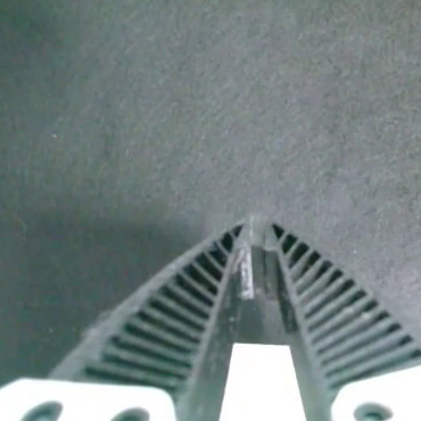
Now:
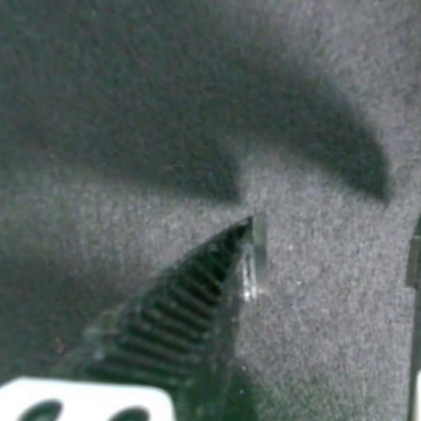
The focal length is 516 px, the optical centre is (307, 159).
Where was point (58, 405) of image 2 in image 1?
on the gripper
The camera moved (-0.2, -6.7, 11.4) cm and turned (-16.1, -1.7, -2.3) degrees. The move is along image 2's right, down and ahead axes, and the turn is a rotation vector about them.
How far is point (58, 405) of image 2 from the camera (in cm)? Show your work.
In image 1: it moves with the camera, so can't triangulate
Depth by eye ≈ 7.2 cm
